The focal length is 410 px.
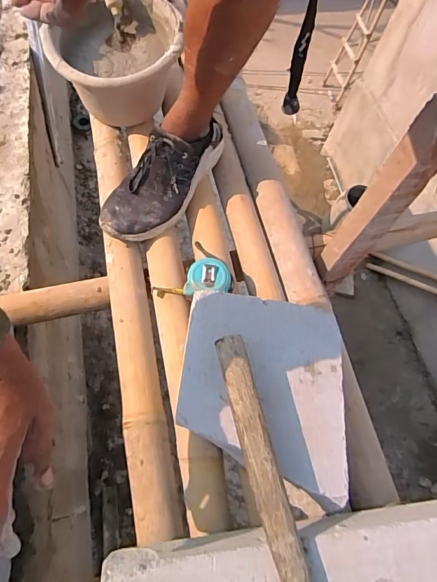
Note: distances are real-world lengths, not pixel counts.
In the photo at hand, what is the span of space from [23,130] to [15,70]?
23.2cm

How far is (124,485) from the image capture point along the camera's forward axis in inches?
46.45

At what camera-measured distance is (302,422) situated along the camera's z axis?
53.2 cm

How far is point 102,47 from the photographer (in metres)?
0.700

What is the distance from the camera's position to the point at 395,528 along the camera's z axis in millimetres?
488

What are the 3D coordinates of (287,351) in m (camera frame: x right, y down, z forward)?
(0.085, 0.070, 0.557)

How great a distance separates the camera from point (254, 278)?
68.0cm

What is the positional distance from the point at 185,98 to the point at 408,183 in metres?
0.331

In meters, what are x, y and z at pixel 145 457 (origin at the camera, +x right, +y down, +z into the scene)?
(-0.097, 0.206, 0.559)

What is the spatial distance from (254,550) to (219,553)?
35 millimetres

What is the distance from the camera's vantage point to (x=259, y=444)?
471 millimetres

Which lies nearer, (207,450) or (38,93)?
(207,450)

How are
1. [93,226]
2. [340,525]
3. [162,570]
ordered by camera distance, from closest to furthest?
[162,570]
[340,525]
[93,226]

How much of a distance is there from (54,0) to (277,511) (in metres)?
0.579

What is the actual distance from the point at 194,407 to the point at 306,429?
0.134 m

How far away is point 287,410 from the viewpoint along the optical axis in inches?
21.11

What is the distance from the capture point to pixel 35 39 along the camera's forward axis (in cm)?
98.7

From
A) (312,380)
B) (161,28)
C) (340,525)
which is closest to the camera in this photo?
(340,525)

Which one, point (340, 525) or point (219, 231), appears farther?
point (219, 231)

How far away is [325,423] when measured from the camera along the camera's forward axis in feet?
1.754

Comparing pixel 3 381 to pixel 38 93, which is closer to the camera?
pixel 3 381

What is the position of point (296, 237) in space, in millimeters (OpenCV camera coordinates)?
(127, -98, 702)

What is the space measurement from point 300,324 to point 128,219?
1.007 feet
